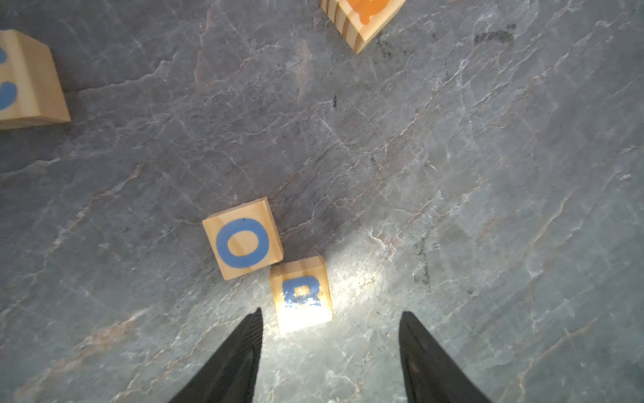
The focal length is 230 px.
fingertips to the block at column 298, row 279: 27 mm.
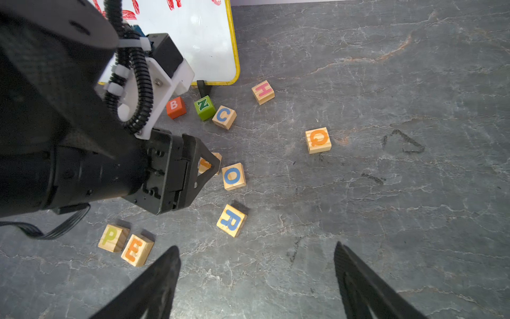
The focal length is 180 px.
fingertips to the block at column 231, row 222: 146 mm.
